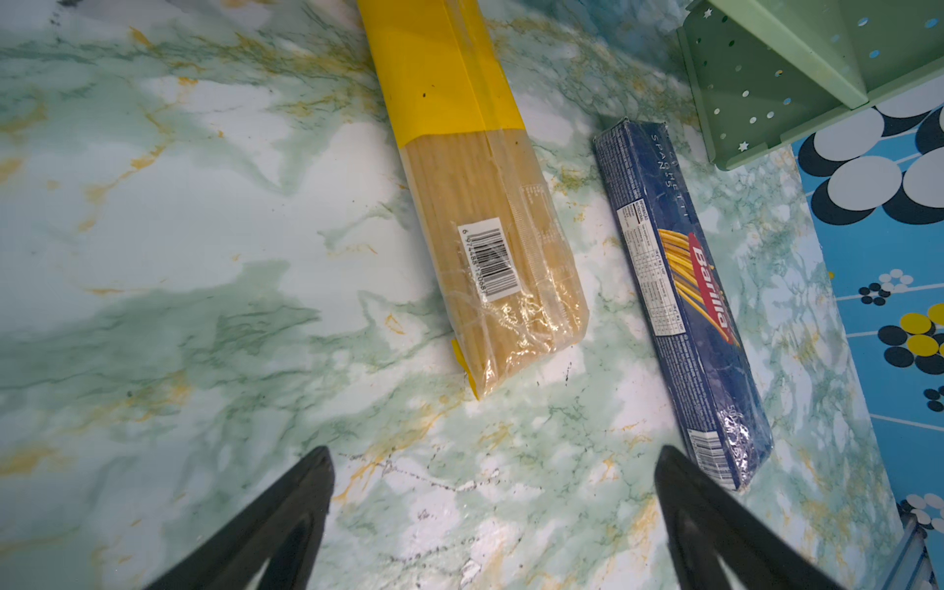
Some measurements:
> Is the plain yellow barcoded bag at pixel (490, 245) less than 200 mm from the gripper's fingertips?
yes
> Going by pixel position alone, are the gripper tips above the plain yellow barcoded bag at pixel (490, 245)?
no
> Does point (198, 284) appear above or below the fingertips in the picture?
above
